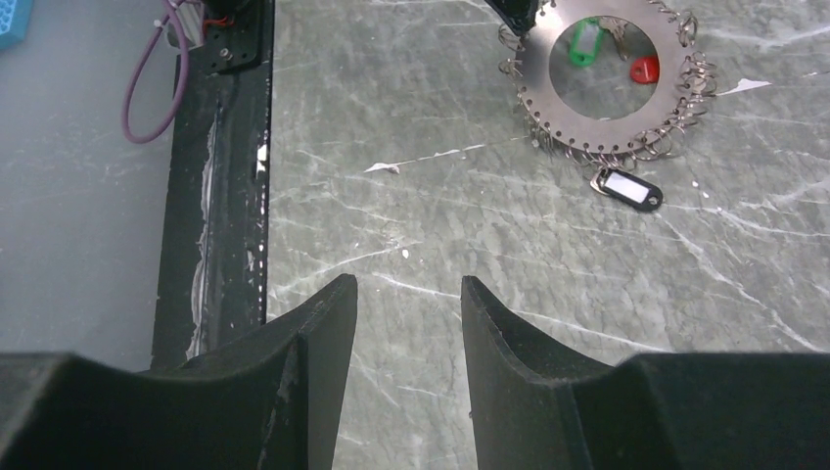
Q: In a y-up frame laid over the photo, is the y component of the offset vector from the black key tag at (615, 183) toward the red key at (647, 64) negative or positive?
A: positive
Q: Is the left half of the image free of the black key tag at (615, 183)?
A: yes
